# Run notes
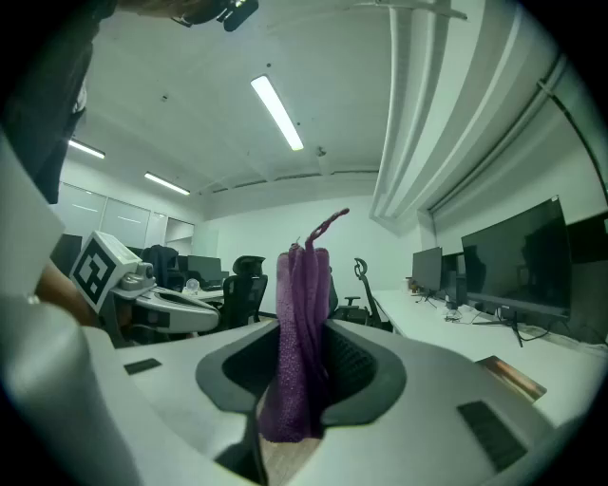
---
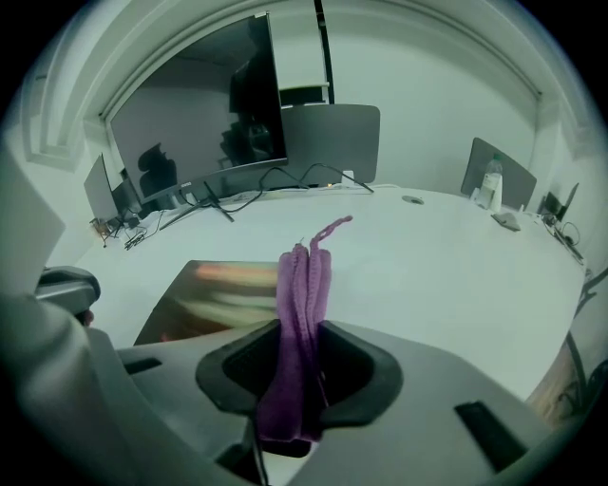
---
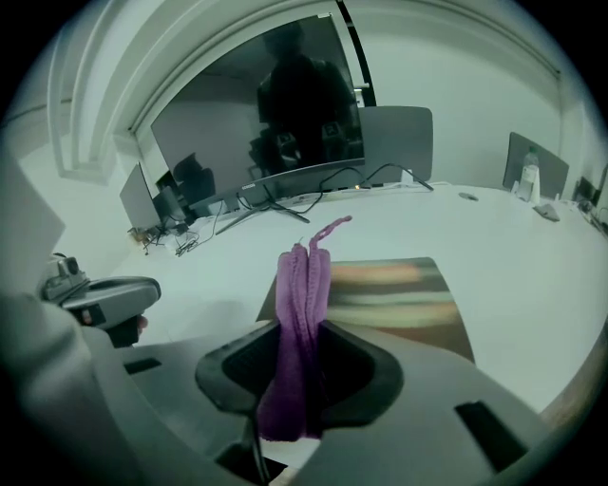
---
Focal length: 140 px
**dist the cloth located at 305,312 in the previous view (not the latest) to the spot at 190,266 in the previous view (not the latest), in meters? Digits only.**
0.24

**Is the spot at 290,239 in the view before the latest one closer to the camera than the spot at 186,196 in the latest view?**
yep

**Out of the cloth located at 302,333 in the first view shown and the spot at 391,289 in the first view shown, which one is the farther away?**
spot at 391,289 in the first view shown

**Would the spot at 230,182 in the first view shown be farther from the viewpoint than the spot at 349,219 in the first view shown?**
yep

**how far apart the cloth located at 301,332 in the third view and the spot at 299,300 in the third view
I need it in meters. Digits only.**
0.02

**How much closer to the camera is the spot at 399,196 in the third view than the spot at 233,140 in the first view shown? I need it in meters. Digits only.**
1.78

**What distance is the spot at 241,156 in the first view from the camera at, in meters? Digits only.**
2.45

